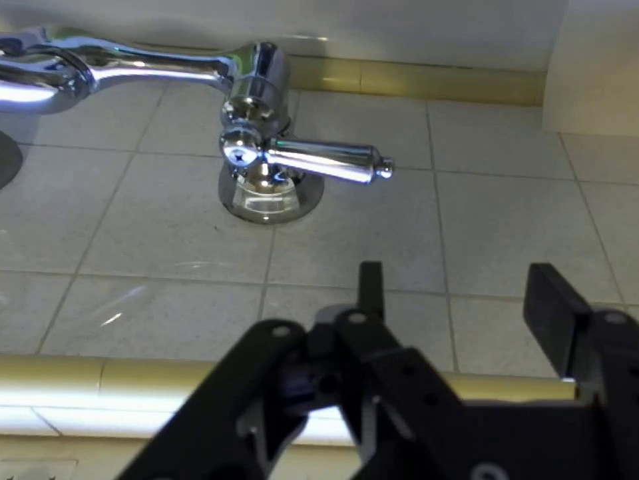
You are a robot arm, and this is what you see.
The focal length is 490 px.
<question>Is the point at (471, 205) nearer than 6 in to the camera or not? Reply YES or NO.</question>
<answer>NO</answer>
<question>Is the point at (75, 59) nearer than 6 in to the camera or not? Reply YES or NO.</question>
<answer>NO</answer>
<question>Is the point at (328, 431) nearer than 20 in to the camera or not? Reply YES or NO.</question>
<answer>YES</answer>
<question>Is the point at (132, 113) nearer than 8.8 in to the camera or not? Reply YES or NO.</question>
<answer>NO</answer>
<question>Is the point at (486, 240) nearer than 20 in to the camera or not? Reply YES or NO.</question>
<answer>YES</answer>
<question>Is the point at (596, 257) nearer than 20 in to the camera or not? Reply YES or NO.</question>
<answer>YES</answer>
